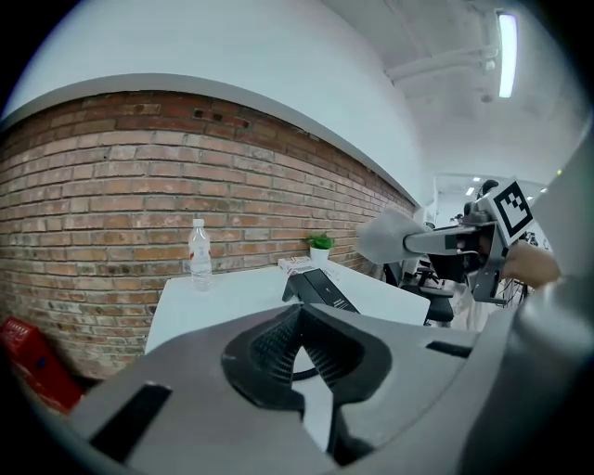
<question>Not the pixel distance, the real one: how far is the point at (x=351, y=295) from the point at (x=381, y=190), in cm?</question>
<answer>121.4</answer>
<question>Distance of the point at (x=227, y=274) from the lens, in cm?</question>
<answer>53.7</answer>
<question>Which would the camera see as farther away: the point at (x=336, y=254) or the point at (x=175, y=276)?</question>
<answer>point at (x=336, y=254)</answer>
